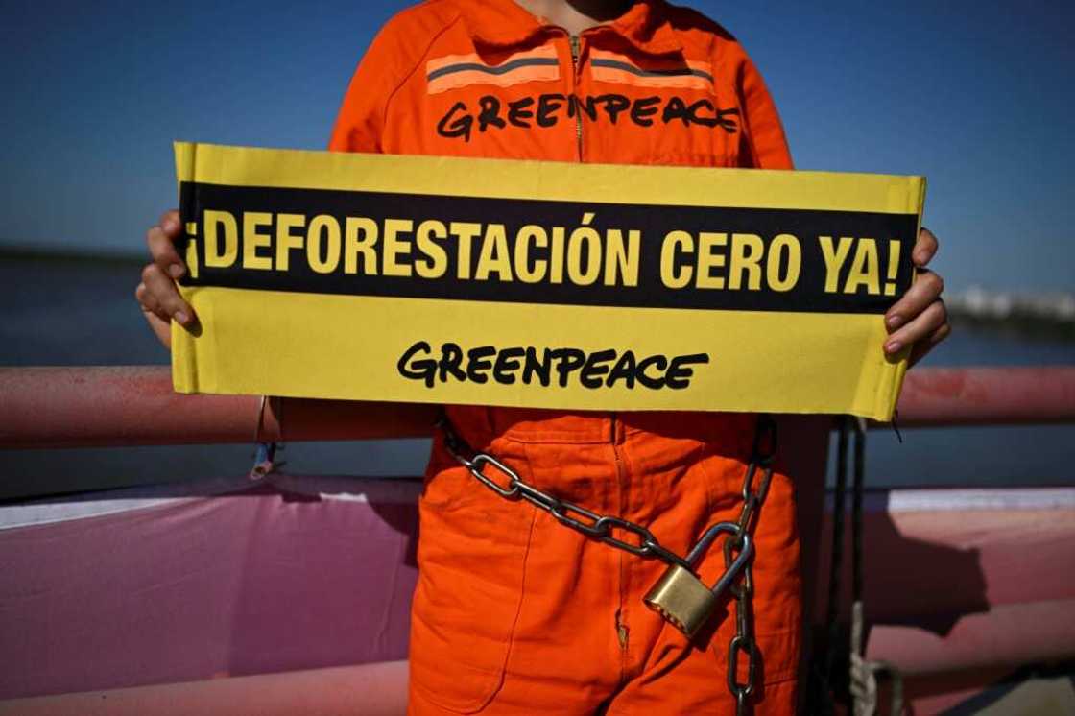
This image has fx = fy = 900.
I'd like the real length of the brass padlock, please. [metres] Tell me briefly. The maximum extent of the brass padlock is roughly 0.101 metres.
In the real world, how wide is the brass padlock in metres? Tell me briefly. The width of the brass padlock is 0.050 metres.
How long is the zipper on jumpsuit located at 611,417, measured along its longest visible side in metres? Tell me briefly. The length of the zipper on jumpsuit located at 611,417 is about 0.573 metres.
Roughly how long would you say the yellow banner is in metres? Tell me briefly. At its longest, the yellow banner measures roughly 0.623 metres.
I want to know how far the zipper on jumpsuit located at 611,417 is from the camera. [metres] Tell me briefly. Along the camera's viewing axis, the zipper on jumpsuit located at 611,417 is 0.805 metres out.
